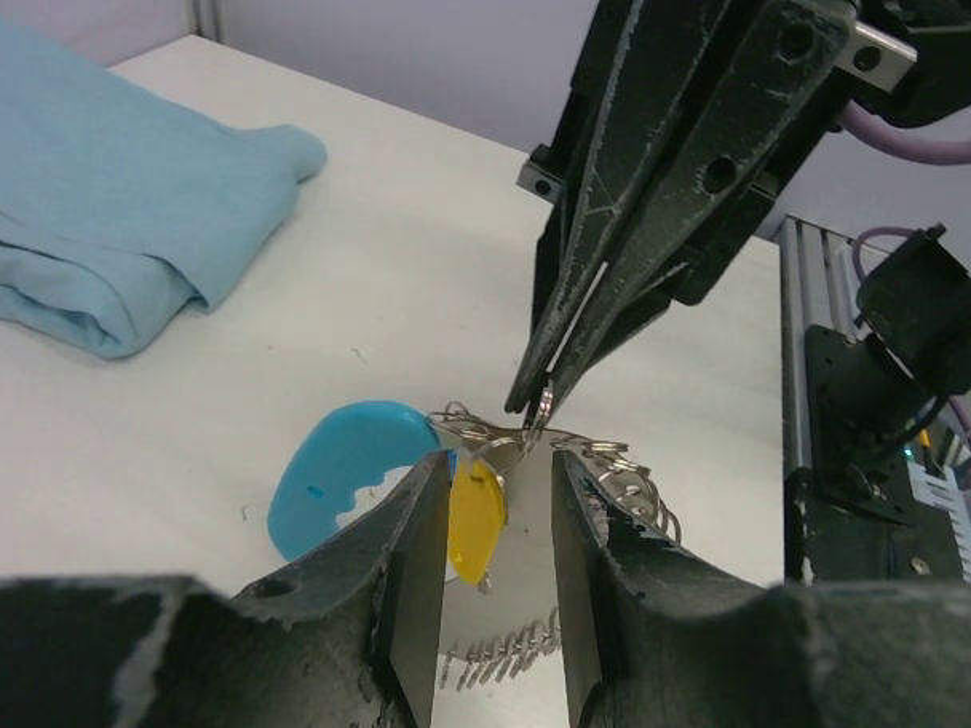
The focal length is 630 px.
Is the straight-line distance from the robot's fingertips to the light-blue cloth located at (x=134, y=206) more than 20 cm? Reply YES or NO.
YES
Toward which side of the frame must the light-blue cloth located at (x=134, y=206) be moved to get to the yellow-tagged key? Say left or right.
right
If the robot picked up the light-blue cloth located at (x=134, y=206), which way would it have to carry it in the image to reach the yellow-tagged key, down or up?
down
Is the light-blue cloth located at (x=134, y=206) closer to the camera or farther from it than the yellow-tagged key?
farther
